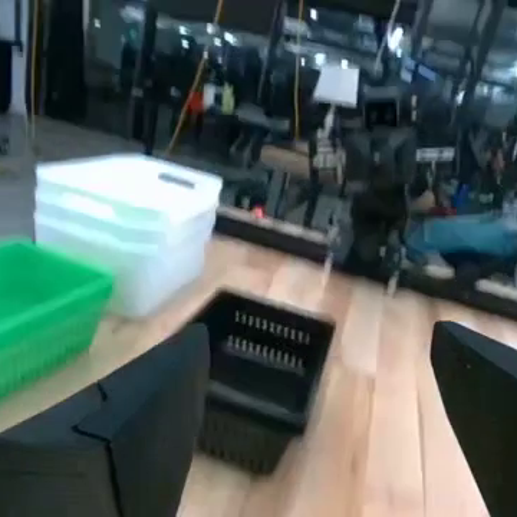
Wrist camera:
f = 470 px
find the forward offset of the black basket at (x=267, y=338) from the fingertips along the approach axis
I'd say 11.7 in.
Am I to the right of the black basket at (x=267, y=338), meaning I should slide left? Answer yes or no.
Yes
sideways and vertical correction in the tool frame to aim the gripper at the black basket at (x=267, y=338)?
The gripper should go 0.8 in left and 6.5 in down.
